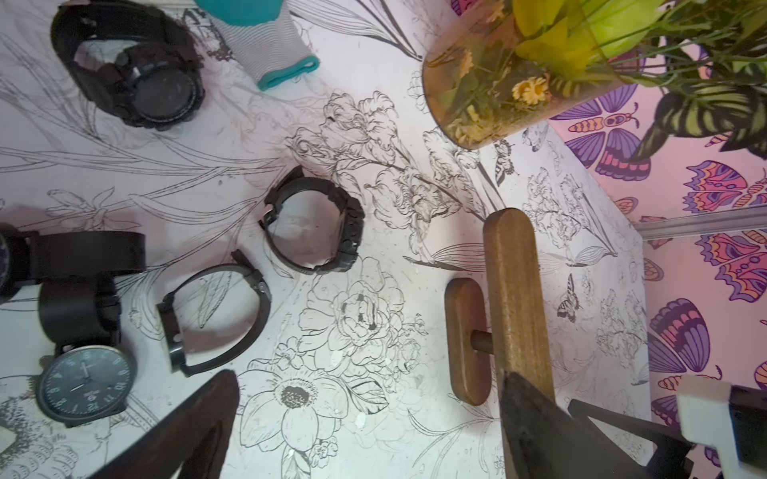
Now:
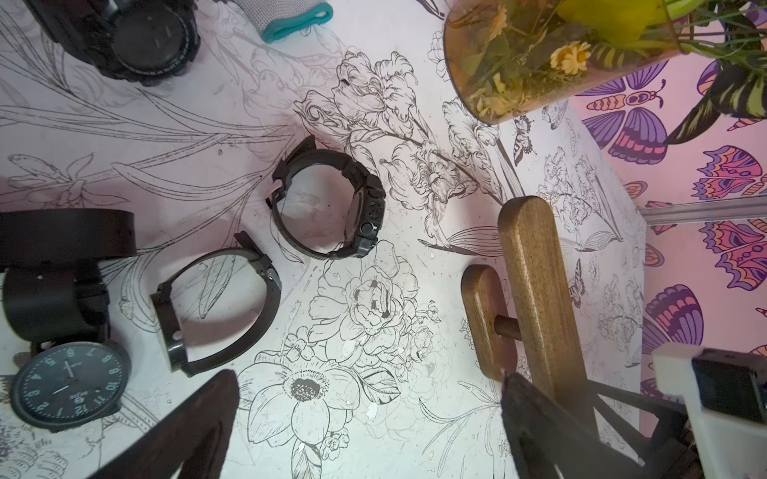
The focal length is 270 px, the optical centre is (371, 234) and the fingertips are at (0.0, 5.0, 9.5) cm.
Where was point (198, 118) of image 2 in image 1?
[202, 155]
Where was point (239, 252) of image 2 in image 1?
[234, 268]
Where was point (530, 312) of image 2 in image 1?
[504, 320]
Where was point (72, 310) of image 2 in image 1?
[92, 317]
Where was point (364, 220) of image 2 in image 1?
[344, 238]
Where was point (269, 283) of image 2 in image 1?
[261, 296]
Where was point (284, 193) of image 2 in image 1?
[276, 216]
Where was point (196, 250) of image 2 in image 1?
[197, 266]
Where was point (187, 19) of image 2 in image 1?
[194, 78]
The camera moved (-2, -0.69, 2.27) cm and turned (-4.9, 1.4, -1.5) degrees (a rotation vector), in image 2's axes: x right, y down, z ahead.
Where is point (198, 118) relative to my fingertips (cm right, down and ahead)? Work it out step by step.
In image 1: (202, 155)
Lens distortion: small
With the camera's turn undone = (202, 155) rotated by (4.9, -1.4, 1.5) degrees = (190, 123)
Shift in x = 190 - 198 = -8 px, too small to triangulate
Estimated depth ~ 17.5 cm
Right of the camera ~ -11.2 cm
Down from the camera ~ -7.1 cm
Offset = (right, down, depth) - fingertips = (-11.2, -7.1, 17.5) - (0.0, 5.0, 9.5) = (-11.2, -12.1, 8.0) cm
Is that point where the fingertips would close? no
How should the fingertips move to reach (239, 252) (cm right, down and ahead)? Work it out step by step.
In image 1: (234, 268)
Lens distortion: small
With the camera's turn undone = (234, 268) rotated by (4.9, -1.4, 1.5) degrees = (226, 241)
Shift in x = 226 - 239 = -13 px
Pixels from centre = 226 - 371 = -145 px
Depth = (focal length * move right - pixels from centre * move ahead) / shift = (270 * (-2) - (-145) * 2.27) / (-13) = (-540 - (-329.15)) / (-13) = -210.85 / (-13) = 16.2 cm
Right of the camera = (x - centre x) * depth / focal length = (239 - 371) * 16.2 / 270 = -7.9 cm
Down from the camera = (y - centre y) * depth / focal length = (252 - 234) * 16.2 / 270 = 1.1 cm
Offset = (right, down, depth) - fingertips = (-7.9, 1.1, 16.2) - (0.0, 5.0, 9.5) = (-7.9, -3.9, 6.7) cm
Is that point where the fingertips would close? no
